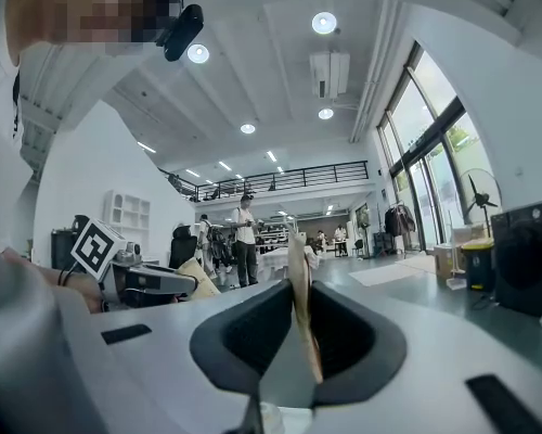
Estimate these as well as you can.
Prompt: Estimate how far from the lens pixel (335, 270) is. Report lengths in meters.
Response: 3.683 meters

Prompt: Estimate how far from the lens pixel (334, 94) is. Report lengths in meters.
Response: 3.815 meters

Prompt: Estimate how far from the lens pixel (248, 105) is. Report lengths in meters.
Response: 5.296 meters

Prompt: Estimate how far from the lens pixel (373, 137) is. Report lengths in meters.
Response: 4.280 meters

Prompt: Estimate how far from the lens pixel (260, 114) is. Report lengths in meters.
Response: 5.703 meters

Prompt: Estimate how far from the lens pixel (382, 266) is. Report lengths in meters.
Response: 2.978 meters

